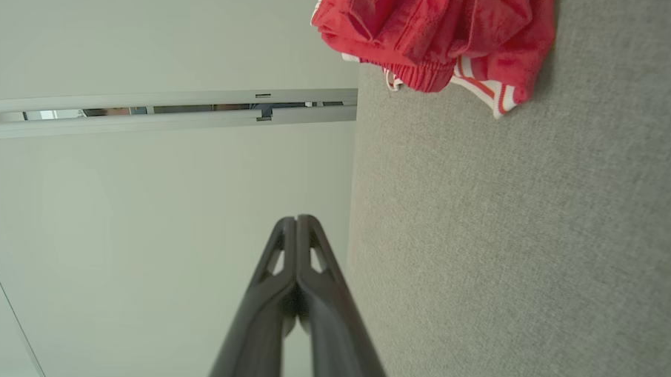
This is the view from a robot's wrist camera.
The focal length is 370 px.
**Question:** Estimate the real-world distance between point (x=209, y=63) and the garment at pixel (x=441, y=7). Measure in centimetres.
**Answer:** 71.2

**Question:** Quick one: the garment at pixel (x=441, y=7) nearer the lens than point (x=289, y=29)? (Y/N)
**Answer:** Y

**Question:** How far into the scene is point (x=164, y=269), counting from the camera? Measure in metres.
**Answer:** 0.948

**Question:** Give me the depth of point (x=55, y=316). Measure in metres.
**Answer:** 0.951

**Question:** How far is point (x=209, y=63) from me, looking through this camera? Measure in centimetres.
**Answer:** 77.7

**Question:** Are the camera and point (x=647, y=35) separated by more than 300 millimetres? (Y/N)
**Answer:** N

